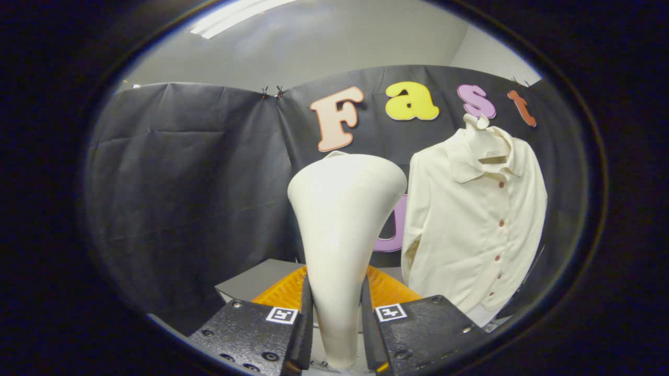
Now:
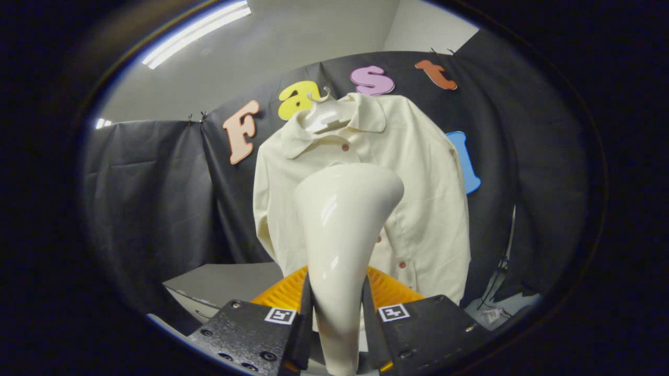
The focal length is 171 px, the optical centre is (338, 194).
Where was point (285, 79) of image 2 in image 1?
[387, 73]
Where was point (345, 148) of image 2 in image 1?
[501, 185]
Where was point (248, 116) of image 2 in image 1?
[347, 103]
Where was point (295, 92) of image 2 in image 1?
[404, 91]
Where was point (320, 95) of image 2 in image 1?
[431, 102]
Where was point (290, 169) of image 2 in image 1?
[457, 193]
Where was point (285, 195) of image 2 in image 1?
[451, 217]
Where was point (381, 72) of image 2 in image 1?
[484, 95]
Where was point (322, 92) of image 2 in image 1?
[433, 99]
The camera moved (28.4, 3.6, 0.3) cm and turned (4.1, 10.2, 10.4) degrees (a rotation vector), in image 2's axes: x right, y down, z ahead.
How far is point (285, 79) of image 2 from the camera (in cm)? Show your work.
Same point in image 1: (387, 73)
Lens distortion: too large to triangulate
Depth ≈ 65.9 cm
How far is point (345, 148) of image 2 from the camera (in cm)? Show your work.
Same point in image 1: (501, 185)
Lens distortion: too large to triangulate
Depth ≈ 30.0 cm
